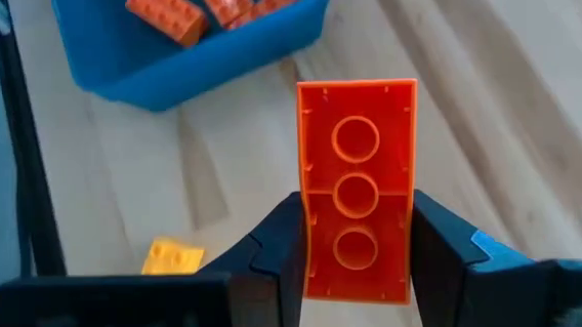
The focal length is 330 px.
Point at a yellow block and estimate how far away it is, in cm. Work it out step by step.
Pixel: (173, 256)
Edges: (148, 256), (202, 256)
Size in pixels = 202 − 148 = 54 px
Physical size ≈ 3.6 cm
Depth = focal length × physical size / size in pixels = 330 × 3.6 / 54 = 22.0 cm
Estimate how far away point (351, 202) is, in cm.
9.1
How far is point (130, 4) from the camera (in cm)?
27.4
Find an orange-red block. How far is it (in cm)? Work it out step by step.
Pixel: (356, 113)
Edges: (357, 81), (357, 300)
Size in pixels = 300 − 81 = 219 px
Physical size ≈ 6.1 cm
Depth = focal length × physical size / size in pixels = 330 × 6.1 / 219 = 9.2 cm
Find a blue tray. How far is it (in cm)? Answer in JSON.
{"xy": [100, 40], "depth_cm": 26.0}
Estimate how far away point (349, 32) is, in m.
0.284
